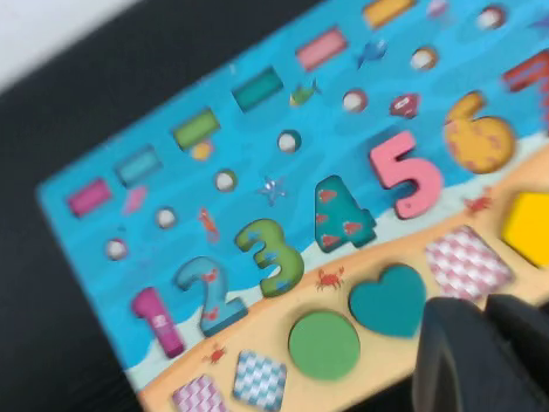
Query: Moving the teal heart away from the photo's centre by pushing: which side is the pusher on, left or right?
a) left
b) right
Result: a
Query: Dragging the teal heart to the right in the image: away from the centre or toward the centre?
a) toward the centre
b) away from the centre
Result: b
